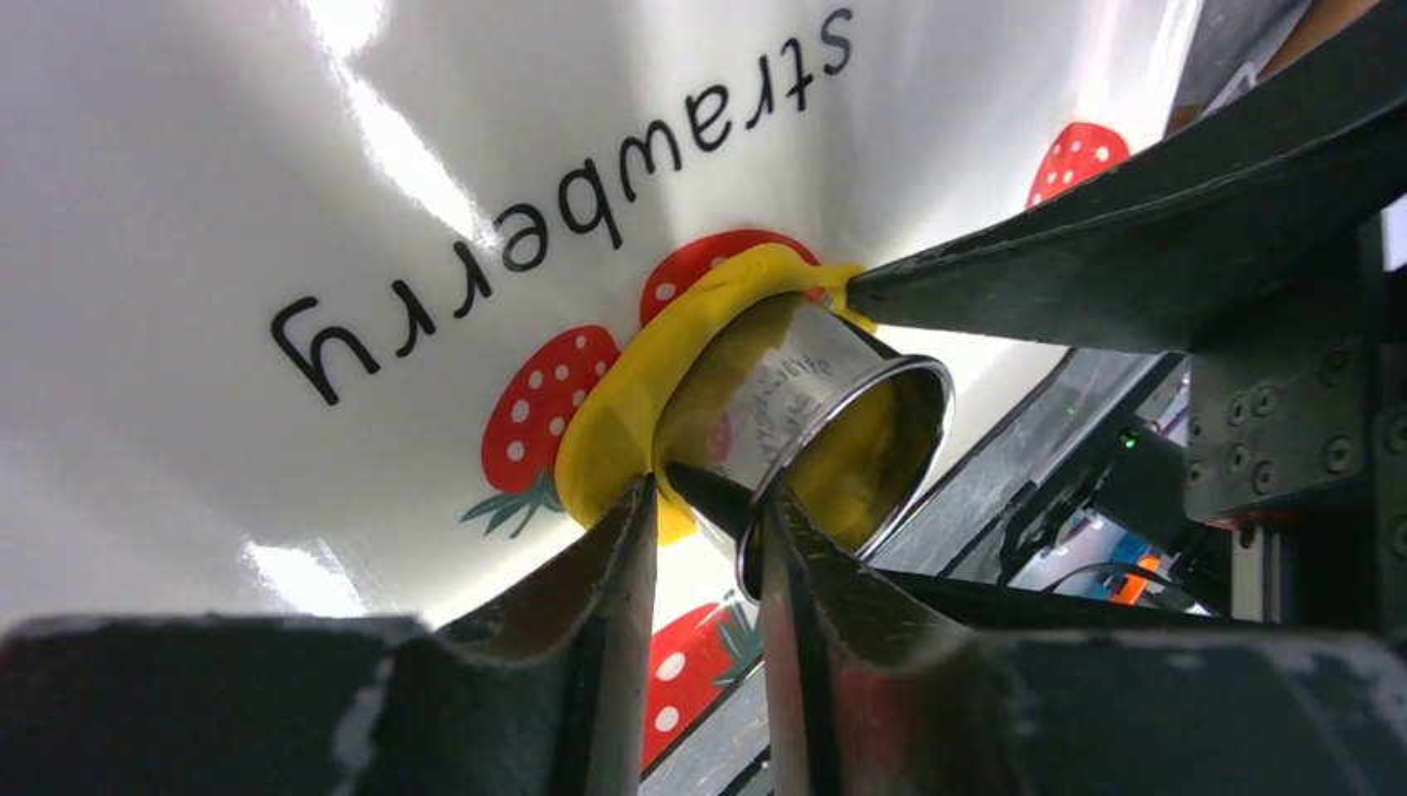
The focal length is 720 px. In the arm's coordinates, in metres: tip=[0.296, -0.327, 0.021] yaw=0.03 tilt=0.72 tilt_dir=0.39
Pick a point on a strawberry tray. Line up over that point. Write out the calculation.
Strawberry tray: at (249, 166)
Where the gripper would land: (667, 457)
Gap right in the picture ≈ -0.058 m
Gap up in the picture ≈ 0.079 m
Picture right, in the arm's axes = (cos(yaw), sin(yaw)) = (cos(0.03), sin(0.03)) = (1.000, 0.030)
Picture up, in the arm's axes = (-sin(yaw), cos(yaw)) = (-0.030, 1.000)
Move = gap right × picture right + gap up × picture up = -0.058 × (1.000, 0.030) + 0.079 × (-0.030, 1.000) = (-0.060, 0.077) m
Target = tip + move = (0.296, -0.327) + (-0.060, 0.077) = (0.236, -0.250) m
Distance to move = √((-0.060)² + 0.077²) = 0.098 m
Already lined up (within 0.02 m)? 0.098 ≥ 0.02, so no
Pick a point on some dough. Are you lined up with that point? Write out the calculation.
Dough: at (618, 418)
Where the gripper would land: (667, 457)
Gap right in the picture ≈ -0.014 m
Gap up in the picture ≈ 0.020 m
Picture right, in the arm's axes = (cos(yaw), sin(yaw)) = (cos(0.03), sin(0.03)) = (1.000, 0.030)
Picture up, in the arm's axes = (-sin(yaw), cos(yaw)) = (-0.030, 1.000)
Move = gap right × picture right + gap up × picture up = -0.014 × (1.000, 0.030) + 0.020 × (-0.030, 1.000) = (-0.015, 0.020) m
Target = tip + move = (0.296, -0.327) + (-0.015, 0.020) = (0.281, -0.307) m
Distance to move = √((-0.015)² + 0.020²) = 0.025 m
Lined up (within 0.02 m)? 0.025 ≥ 0.02, so no
